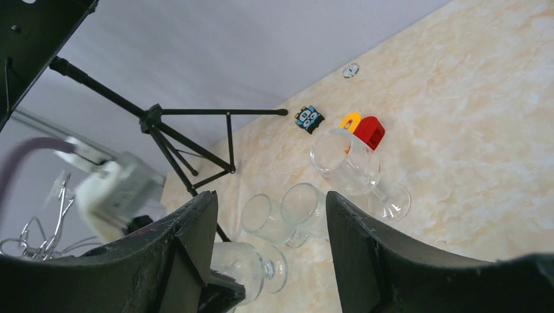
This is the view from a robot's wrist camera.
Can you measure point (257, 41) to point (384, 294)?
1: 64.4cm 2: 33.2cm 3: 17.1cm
1
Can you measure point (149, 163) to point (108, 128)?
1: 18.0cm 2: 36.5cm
1
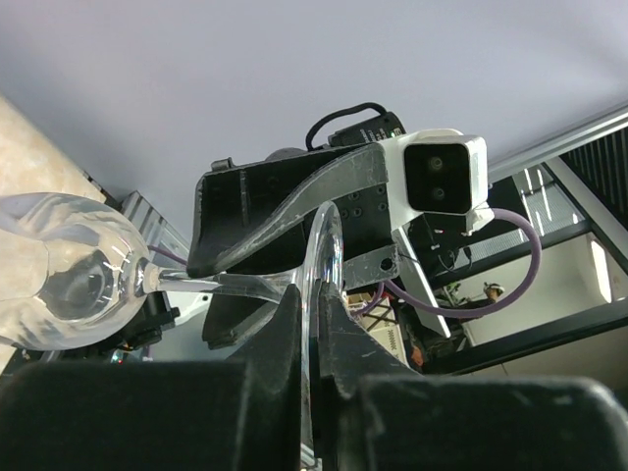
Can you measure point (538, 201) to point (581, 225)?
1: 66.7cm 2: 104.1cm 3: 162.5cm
1
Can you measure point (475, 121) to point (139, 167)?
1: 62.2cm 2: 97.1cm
1
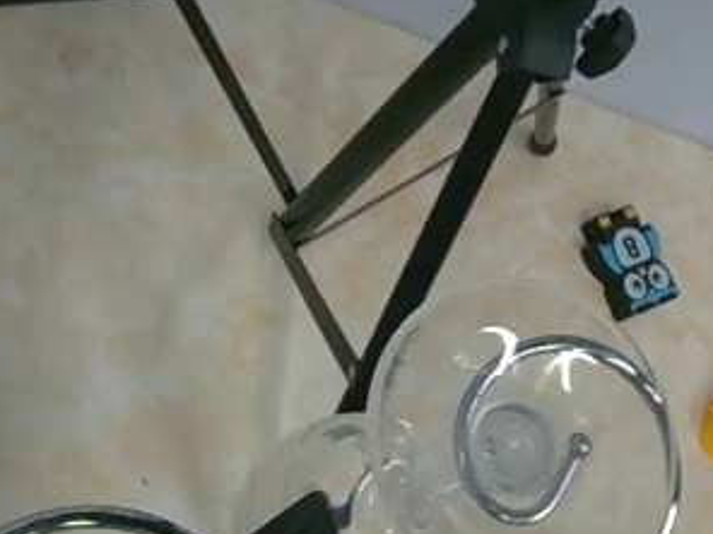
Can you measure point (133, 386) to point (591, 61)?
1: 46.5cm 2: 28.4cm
2
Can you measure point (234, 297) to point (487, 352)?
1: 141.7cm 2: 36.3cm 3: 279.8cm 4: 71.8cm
2
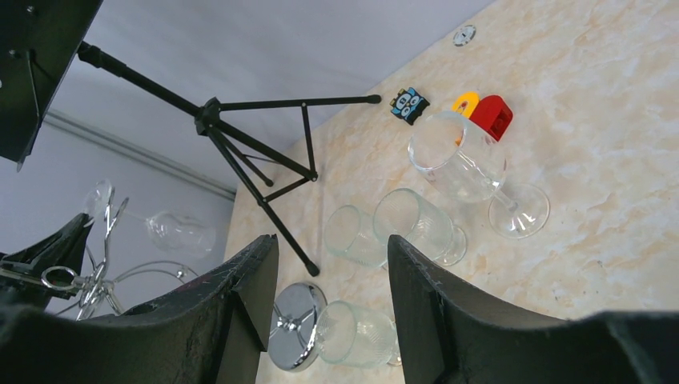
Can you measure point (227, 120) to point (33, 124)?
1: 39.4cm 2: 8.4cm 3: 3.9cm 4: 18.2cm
1
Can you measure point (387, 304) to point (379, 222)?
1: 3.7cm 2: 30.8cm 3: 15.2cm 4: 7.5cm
3
